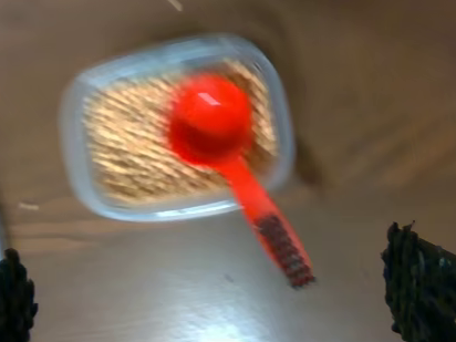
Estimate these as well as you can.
how much further forward from fingertips to the red scoop
18.4 centimetres from the fingertips.
With respect to the gripper, is the red scoop located on the left or on the right?
Right, that's it.
